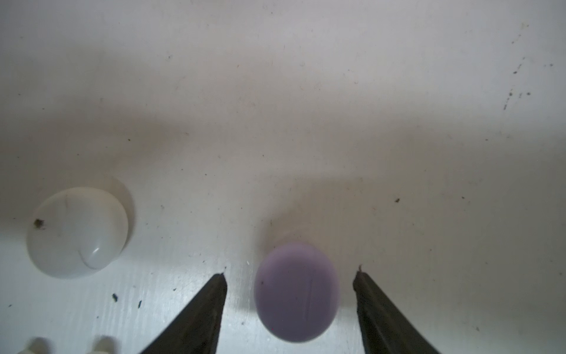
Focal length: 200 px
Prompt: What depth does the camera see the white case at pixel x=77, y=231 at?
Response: Roughly 10.9 centimeters.

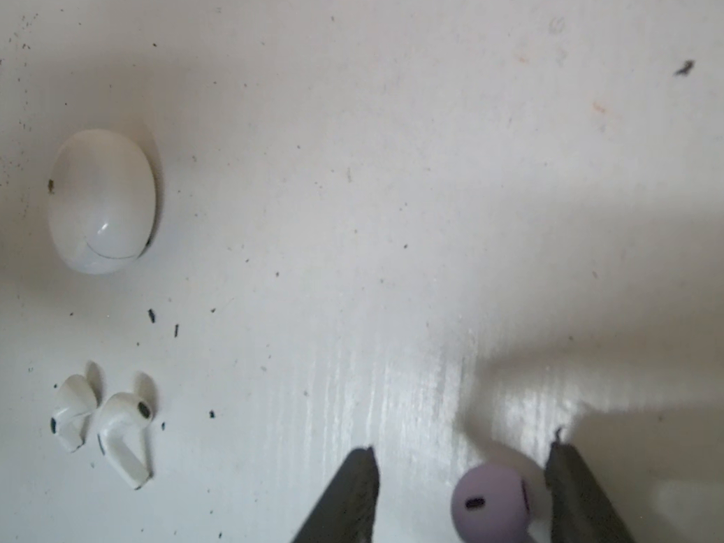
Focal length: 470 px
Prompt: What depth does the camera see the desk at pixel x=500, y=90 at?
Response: Roughly 9.6 centimeters.

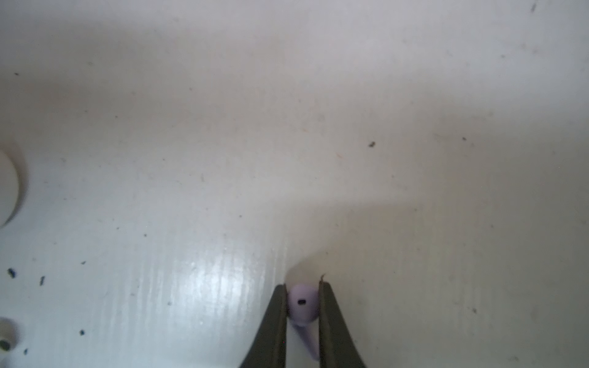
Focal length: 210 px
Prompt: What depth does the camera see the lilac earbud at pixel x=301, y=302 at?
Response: Roughly 9.2 centimeters.

